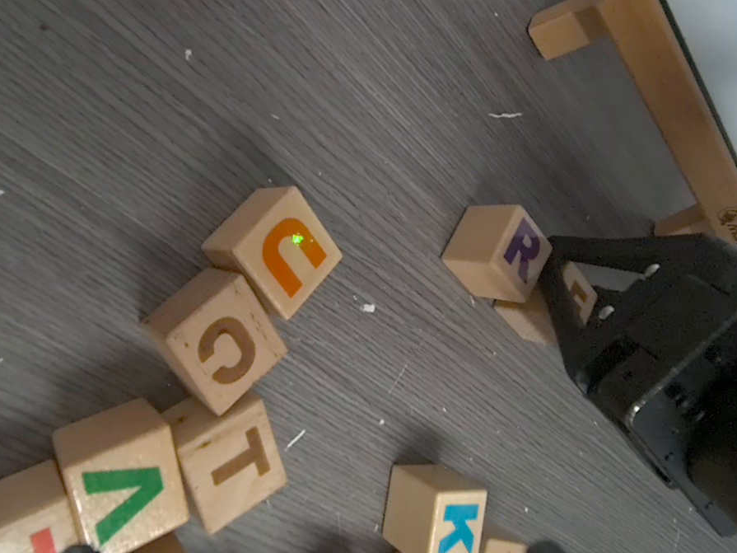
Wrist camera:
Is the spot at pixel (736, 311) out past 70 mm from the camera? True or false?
true
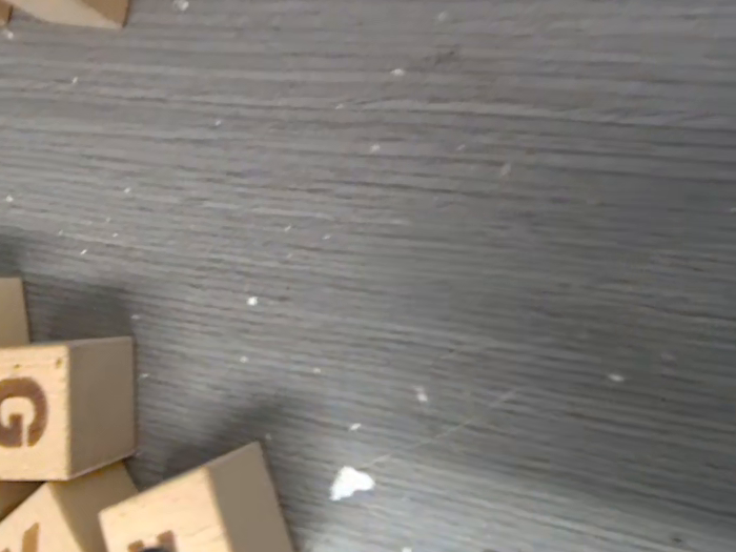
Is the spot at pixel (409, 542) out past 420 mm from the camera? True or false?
false
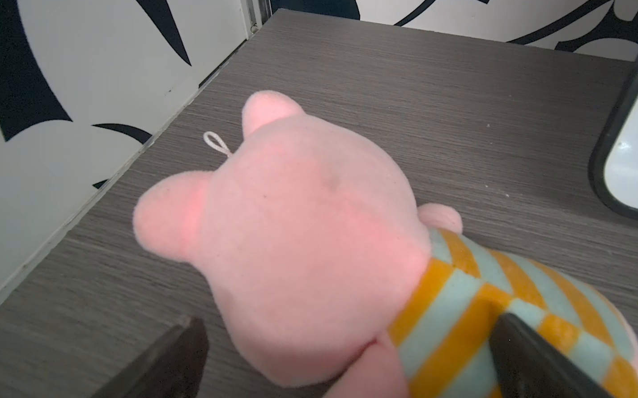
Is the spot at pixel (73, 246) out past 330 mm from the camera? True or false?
false
